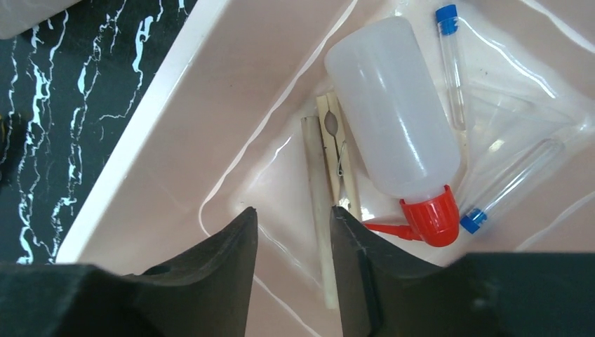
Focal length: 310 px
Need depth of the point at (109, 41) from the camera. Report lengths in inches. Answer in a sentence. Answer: The estimated depth of the point at (109, 41) from the camera is 11.4 in.
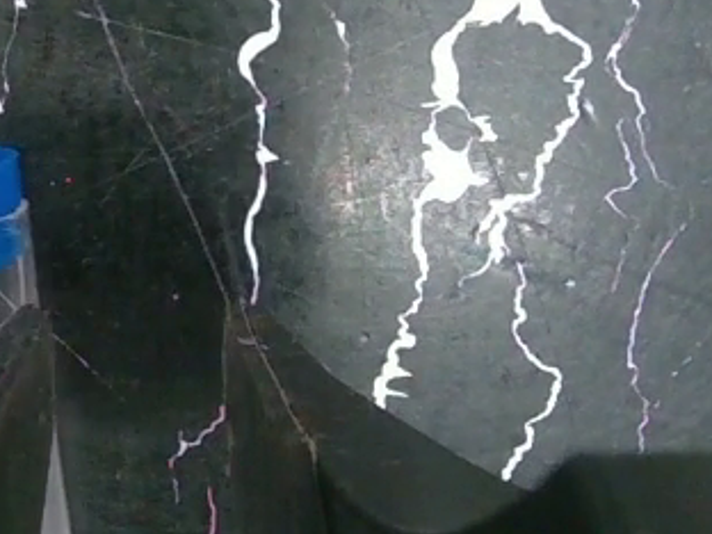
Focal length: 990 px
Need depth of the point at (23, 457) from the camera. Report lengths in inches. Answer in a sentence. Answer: The estimated depth of the point at (23, 457) from the camera is 4.7 in.
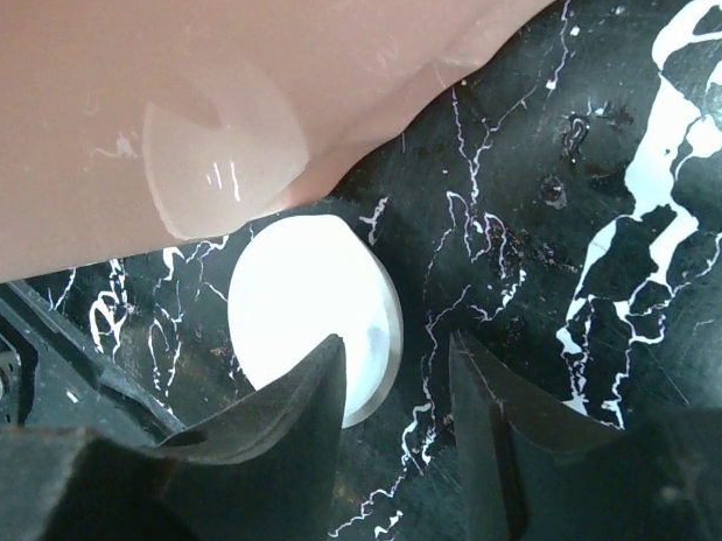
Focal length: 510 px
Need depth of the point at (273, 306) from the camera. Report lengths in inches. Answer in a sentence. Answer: The estimated depth of the point at (273, 306) from the camera is 6.6 in.
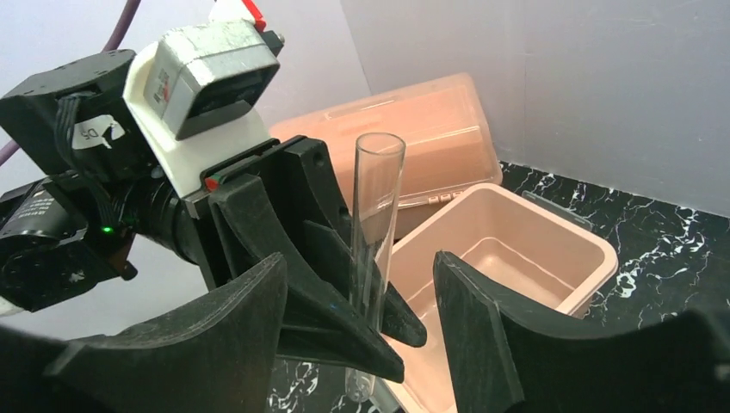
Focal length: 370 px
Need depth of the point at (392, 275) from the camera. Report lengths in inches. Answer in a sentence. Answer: The estimated depth of the point at (392, 275) from the camera is 20.5 in.
